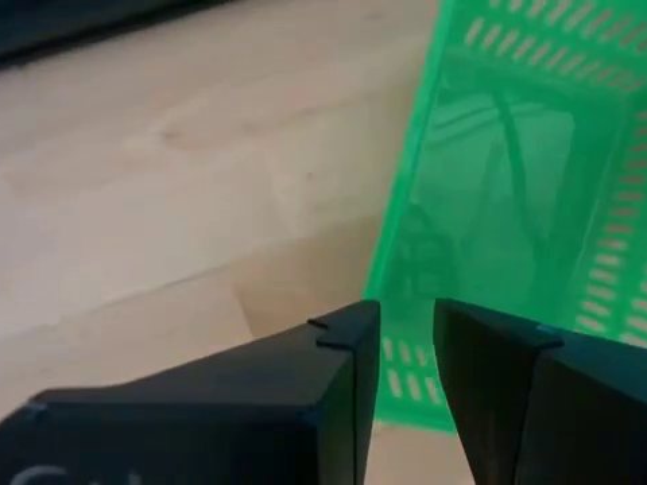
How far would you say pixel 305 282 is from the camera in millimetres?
181

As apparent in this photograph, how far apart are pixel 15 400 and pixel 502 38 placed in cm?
24.0

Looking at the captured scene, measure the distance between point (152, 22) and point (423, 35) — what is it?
0.103 meters

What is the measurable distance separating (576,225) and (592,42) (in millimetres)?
72

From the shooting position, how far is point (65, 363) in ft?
0.603

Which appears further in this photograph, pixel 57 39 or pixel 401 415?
pixel 57 39

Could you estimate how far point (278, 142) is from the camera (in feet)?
0.570

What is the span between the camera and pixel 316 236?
0.586ft

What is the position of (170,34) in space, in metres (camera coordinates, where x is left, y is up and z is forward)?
(0.057, 0.078, 0.169)

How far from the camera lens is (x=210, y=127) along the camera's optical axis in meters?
0.173

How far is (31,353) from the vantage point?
0.183 m

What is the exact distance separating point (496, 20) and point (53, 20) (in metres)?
0.160

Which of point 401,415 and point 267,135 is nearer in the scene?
point 401,415

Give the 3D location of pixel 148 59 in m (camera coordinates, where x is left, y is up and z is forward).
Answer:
(0.065, 0.069, 0.170)

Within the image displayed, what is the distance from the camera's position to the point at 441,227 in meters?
0.176

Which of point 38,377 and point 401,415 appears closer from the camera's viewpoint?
point 401,415

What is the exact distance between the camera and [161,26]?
169 millimetres

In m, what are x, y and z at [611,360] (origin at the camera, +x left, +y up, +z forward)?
(-0.037, -0.015, 0.053)

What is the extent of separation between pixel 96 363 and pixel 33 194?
0.231 feet

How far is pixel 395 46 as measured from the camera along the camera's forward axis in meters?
0.169

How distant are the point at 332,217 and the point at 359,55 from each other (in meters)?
0.064
